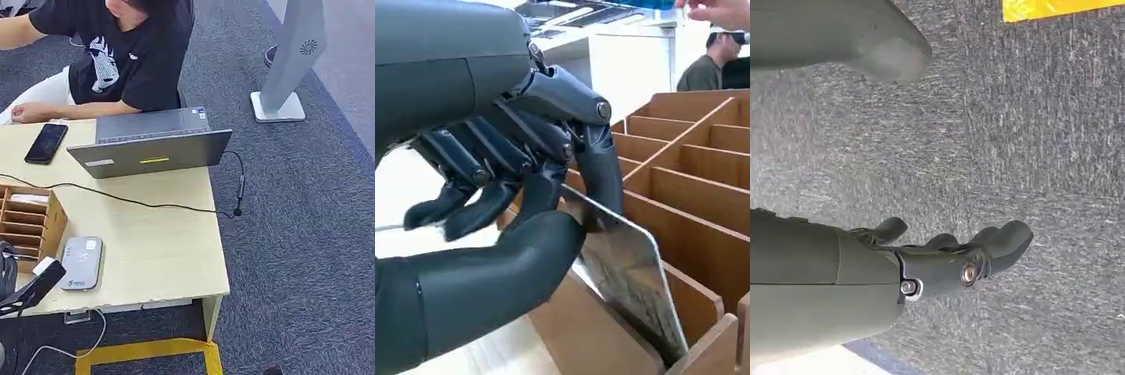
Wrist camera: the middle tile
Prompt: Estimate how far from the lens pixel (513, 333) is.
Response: 0.223 m.

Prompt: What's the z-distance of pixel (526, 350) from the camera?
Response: 0.206 m.

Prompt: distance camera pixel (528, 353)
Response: 0.203 m.

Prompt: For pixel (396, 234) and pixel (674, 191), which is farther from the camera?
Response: Pixel (396, 234).

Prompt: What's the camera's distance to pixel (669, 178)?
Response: 0.188 m.

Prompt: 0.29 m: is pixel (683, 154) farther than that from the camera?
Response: No.

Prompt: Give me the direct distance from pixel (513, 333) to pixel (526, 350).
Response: 0.020 m.

